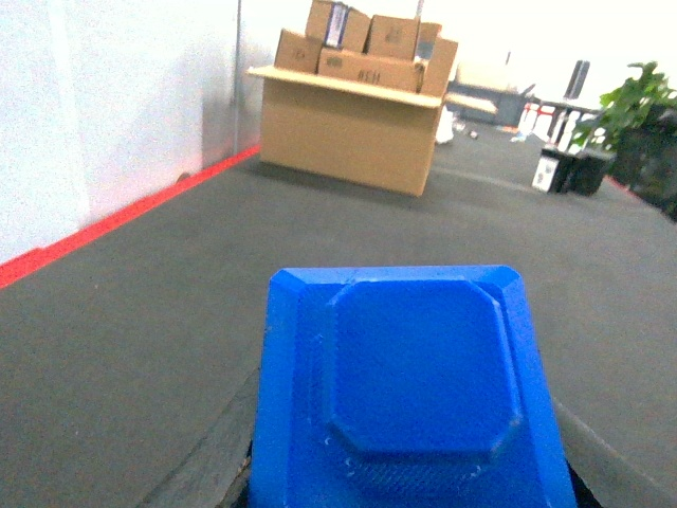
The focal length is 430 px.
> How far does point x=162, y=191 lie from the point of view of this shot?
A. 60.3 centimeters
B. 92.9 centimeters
B
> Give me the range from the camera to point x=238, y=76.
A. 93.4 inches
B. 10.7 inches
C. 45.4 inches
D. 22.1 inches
C
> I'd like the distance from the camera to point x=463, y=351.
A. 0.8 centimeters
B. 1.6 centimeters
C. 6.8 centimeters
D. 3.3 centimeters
C
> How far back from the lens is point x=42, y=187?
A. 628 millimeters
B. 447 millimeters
A
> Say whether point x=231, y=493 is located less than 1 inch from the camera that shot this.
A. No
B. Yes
A
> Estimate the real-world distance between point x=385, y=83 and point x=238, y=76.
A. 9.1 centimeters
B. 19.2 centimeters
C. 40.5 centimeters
C
